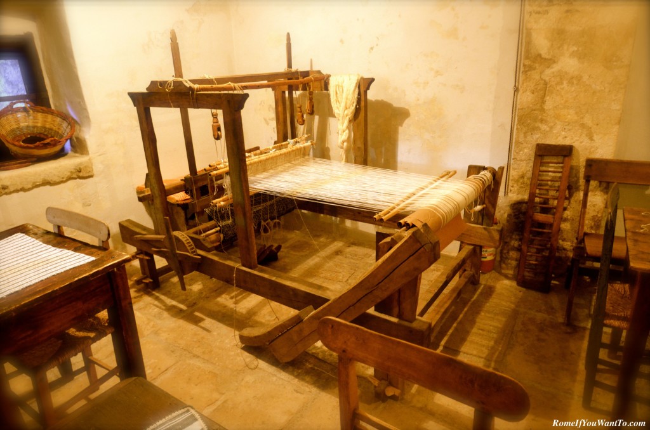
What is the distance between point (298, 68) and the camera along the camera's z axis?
4.12 m

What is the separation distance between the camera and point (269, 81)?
3137 millimetres

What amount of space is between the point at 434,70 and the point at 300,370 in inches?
101

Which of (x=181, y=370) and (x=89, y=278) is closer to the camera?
(x=89, y=278)

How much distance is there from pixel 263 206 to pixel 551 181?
7.41 feet

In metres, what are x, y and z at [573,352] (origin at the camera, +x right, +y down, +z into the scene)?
(1.53, 0.85, 2.51)

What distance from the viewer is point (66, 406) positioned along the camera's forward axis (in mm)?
1931

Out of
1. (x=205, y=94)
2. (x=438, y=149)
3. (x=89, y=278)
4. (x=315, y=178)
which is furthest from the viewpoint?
(x=438, y=149)

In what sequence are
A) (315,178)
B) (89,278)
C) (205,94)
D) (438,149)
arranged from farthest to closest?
(438,149) > (315,178) > (205,94) > (89,278)

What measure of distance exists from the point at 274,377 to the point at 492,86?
2.66 metres

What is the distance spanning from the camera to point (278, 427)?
6.88ft

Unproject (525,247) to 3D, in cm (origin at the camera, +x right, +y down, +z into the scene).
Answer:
(156, 25, 319)

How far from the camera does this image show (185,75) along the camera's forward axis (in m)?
4.17

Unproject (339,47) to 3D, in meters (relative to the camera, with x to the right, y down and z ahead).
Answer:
(0.13, -1.56, 3.81)

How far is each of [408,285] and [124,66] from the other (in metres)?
3.22

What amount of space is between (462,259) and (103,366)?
2.29m

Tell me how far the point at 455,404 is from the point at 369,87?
2.60 m

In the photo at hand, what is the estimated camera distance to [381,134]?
384 cm

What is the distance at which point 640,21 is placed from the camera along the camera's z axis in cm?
270

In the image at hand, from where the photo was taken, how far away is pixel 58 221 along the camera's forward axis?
2.31 m

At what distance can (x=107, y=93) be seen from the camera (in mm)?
3553

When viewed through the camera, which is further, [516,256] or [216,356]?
[516,256]

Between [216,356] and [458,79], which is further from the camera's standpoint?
[458,79]
